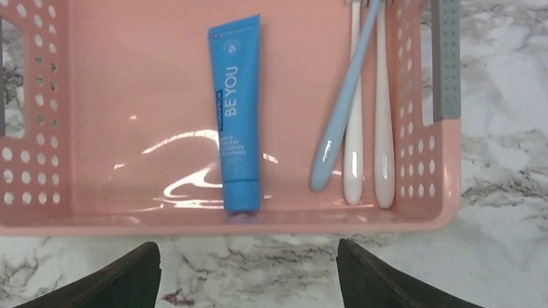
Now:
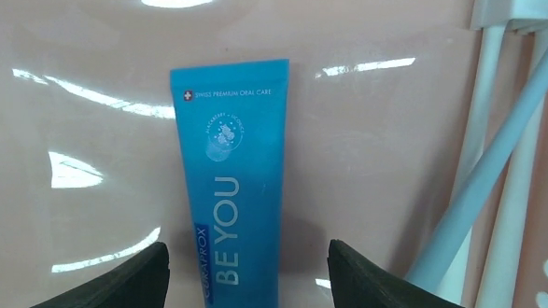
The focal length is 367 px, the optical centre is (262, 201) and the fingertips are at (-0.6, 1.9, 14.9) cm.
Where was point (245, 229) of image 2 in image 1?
[240, 89]
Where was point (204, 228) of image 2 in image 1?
[220, 92]
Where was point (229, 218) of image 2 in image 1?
[232, 83]
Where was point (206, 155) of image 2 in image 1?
[223, 58]
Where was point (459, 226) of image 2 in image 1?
[348, 85]
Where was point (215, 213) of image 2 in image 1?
[225, 82]
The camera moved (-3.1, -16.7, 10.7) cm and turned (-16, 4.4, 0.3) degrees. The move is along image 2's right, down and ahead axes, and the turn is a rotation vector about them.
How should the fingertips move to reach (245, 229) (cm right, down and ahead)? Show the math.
Match in image 1: (240, 89)
Lens distortion: small
Without the rotation = (240, 89) rotated by (16, -4.4, -0.3) degrees = (205, -38)
Parallax in y = -38 - 229 = -267 px
Pixels from centre = -38 - 201 = -239 px
Depth = (focal length * move down - pixels from centre * move ahead) / parallax = (367 * (-16.7) - (-239) * 10.7) / (-267) = (-6128.9 - (-2557.3)) / (-267) = -3571.6 / (-267) = 13.4 cm
Right of the camera = (x - centre x) * depth / focal length = (245 - 262) * 13.4 / 367 = -0.6 cm
Down from the camera = (y - centre y) * depth / focal length = (229 - 201) * 13.4 / 367 = 1.0 cm
Offset = (right, down, depth) - fingertips = (-0.6, 1.0, 13.4) - (-0.6, 1.9, 14.9) = (0.0, -0.9, -1.5) cm
If I closed now, would that point be between the fingertips? maybe
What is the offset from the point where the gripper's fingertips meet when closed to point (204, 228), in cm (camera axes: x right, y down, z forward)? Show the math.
Match in image 1: (220, 92)
Lens distortion: small
Without the rotation = (220, 92) rotated by (16, -4.4, -0.3) degrees = (182, -35)
Parallax in y = -35 - 228 = -263 px
Pixels from centre = -35 - 201 = -236 px
Depth = (focal length * move down - pixels from centre * move ahead) / parallax = (367 * (-16.7) - (-236) * 10.7) / (-263) = (-6128.9 - (-2525.2)) / (-263) = -3603.7 / (-263) = 13.7 cm
Right of the camera = (x - centre x) * depth / focal length = (204 - 262) * 13.7 / 367 = -2.2 cm
Down from the camera = (y - centre y) * depth / focal length = (228 - 201) * 13.7 / 367 = 1.0 cm
Offset = (right, down, depth) - fingertips = (-2.2, 1.0, 13.7) - (-0.6, 1.9, 14.9) = (-1.6, -0.9, -1.2) cm
If I closed now, would that point be between the fingertips? maybe
